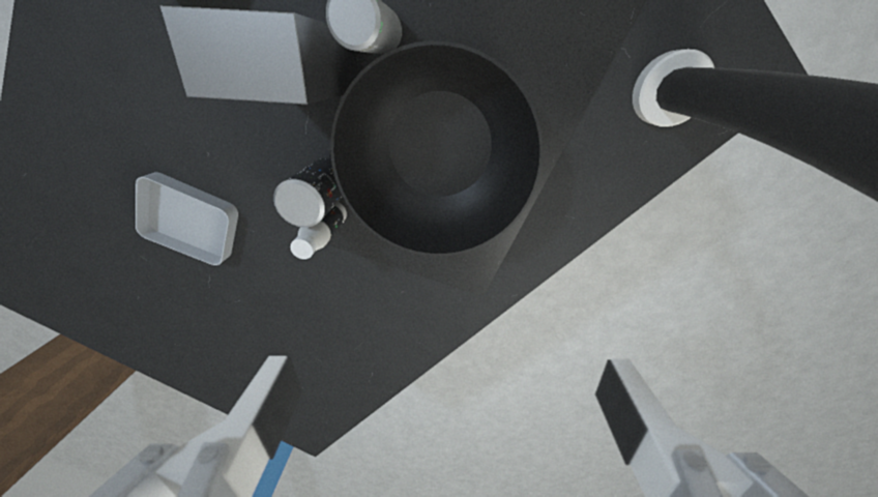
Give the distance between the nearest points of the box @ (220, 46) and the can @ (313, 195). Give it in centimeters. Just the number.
9.5
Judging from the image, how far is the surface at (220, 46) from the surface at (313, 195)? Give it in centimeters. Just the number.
17.0
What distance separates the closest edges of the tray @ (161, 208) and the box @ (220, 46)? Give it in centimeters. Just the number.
22.3
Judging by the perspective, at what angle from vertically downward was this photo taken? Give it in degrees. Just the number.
29
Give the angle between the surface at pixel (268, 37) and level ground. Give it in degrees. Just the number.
0
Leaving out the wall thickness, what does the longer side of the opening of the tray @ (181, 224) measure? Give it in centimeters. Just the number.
14.5
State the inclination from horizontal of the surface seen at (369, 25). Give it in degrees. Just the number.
1
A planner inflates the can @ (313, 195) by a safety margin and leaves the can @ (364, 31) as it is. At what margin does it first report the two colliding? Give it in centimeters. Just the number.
16.2
